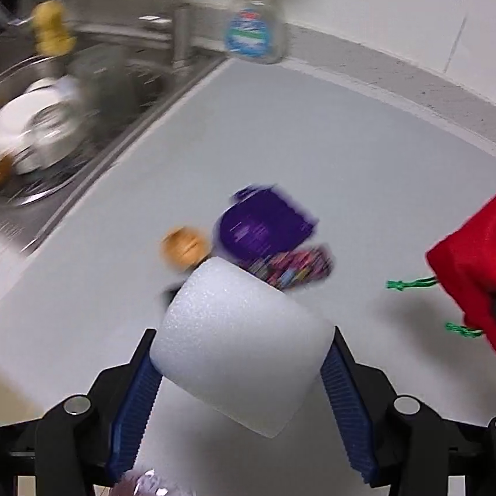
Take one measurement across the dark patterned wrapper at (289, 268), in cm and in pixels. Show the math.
True size ~ 2.7 cm
Edge pixels: (285, 252), (295, 288)
Size in pixels = sqrt((295 - 285)**2 + (288 - 252)**2) = 37 px
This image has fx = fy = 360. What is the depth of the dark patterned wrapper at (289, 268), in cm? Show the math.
Distance from the camera = focal length * true size / size in pixels = 360 * 2.7 / 37 = 26.3 cm
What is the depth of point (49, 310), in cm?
24.0
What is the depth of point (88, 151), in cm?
39.1
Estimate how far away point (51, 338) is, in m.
0.227
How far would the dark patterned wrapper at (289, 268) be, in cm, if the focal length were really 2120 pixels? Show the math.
Distance from the camera = focal length * true size / size in pixels = 2120 * 2.7 / 37 = 154.7 cm
